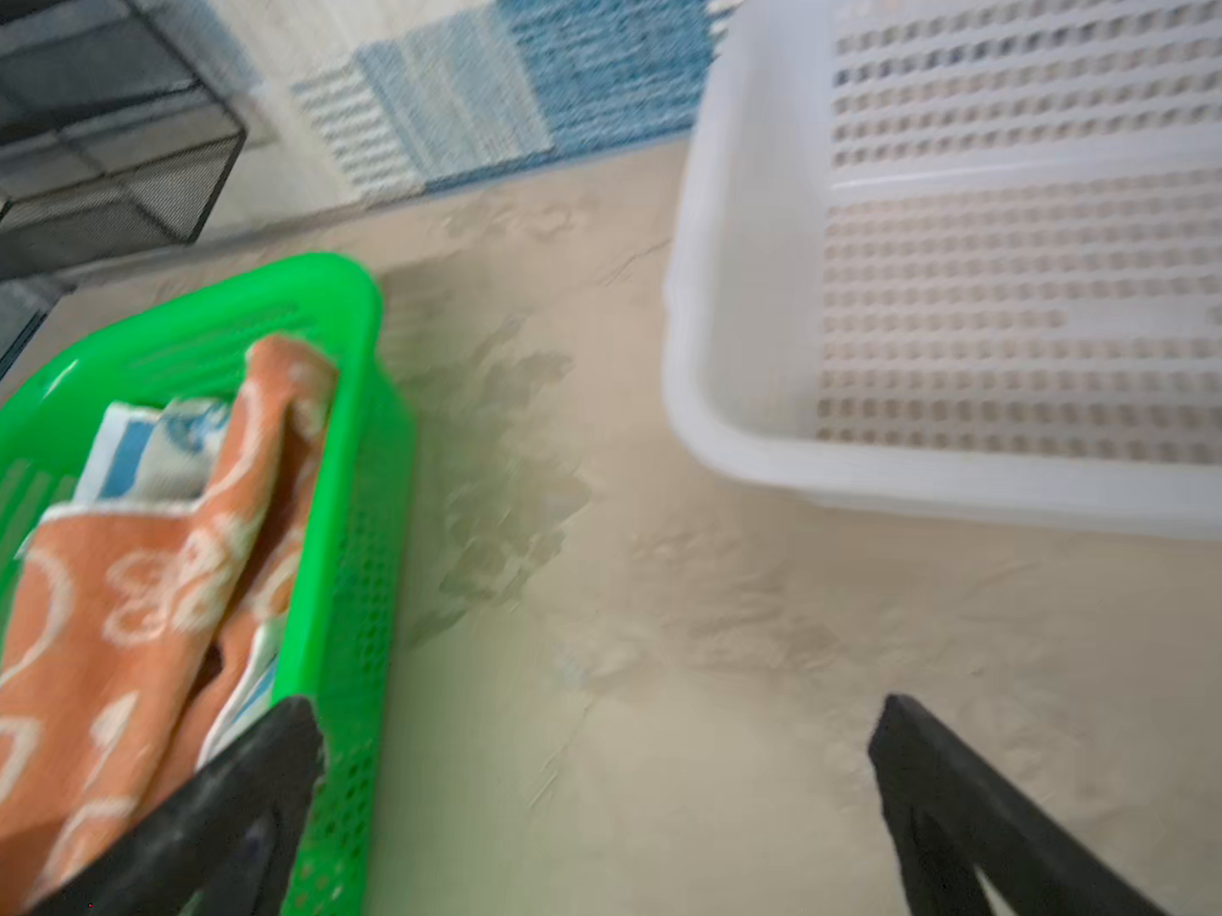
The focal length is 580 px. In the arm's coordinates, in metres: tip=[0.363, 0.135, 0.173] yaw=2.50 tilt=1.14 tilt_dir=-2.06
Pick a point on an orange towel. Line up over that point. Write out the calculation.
Orange towel: at (103, 631)
Where the gripper would land: (726, 809)
Gap right in the picture: about -0.243 m
Gap up in the picture: about 0.063 m
Picture right, in the arm's axes = (cos(yaw), sin(yaw)) = (cos(2.50), sin(2.50)) = (-0.801, 0.598)
Picture up, in the arm's axes = (-sin(yaw), cos(yaw)) = (-0.598, -0.801)
Move = gap right * picture right + gap up * picture up = -0.243 * (-0.801, 0.598) + 0.063 * (-0.598, -0.801) = (0.157, -0.196) m
New position = tip + move = (0.363, 0.135) + (0.157, -0.196) = (0.520, -0.061) m
Length of the move = sqrt(0.157^2 + (-0.196)^2) = 0.251 m
Lined up before moving (within 0.02 m)? 0.251 >= 0.02, so no
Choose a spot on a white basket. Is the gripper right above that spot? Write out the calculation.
White basket: at (1045, 276)
Where the gripper would land: (726, 809)
Gap right in the picture: about 0.182 m
Gap up in the picture: about 0.192 m
Picture right, in the arm's axes = (cos(yaw), sin(yaw)) = (cos(2.50), sin(2.50)) = (-0.801, 0.598)
Picture up, in the arm's axes = (-sin(yaw), cos(yaw)) = (-0.598, -0.801)
Move = gap right * picture right + gap up * picture up = 0.182 * (-0.801, 0.598) + 0.192 * (-0.598, -0.801) = (-0.261, -0.045) m
New position = tip + move = (0.363, 0.135) + (-0.261, -0.045) = (0.102, 0.090) m
Length of the move = sqrt((-0.261)^2 + (-0.045)^2) = 0.265 m
Lined up (within 0.02 m)? 0.265 >= 0.02, so no
